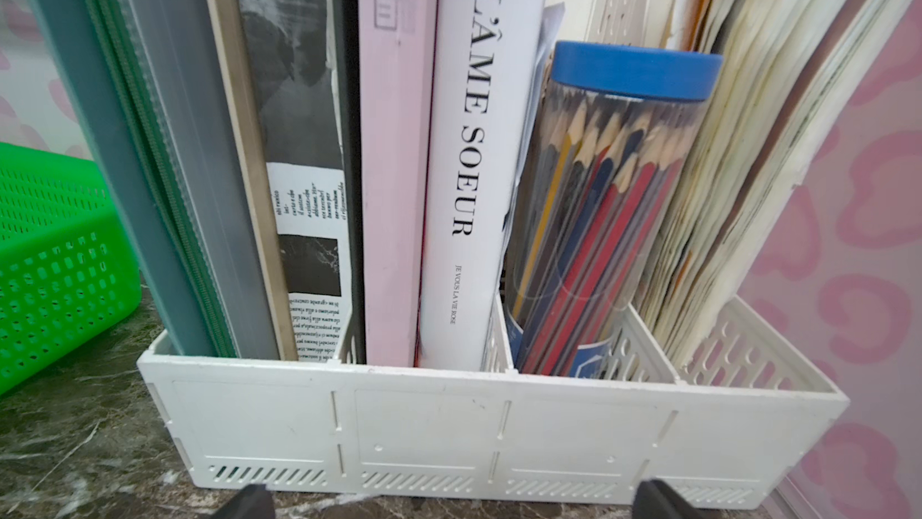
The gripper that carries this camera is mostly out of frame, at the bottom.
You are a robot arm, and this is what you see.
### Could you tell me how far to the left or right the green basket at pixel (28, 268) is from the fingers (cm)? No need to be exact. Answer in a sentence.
Taken left-right from the claw, the green basket is located 25 cm to the left.

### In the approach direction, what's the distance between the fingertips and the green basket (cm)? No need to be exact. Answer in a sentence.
The forward offset of the green basket from the gripper's fingertips along the tool axis is 14 cm.

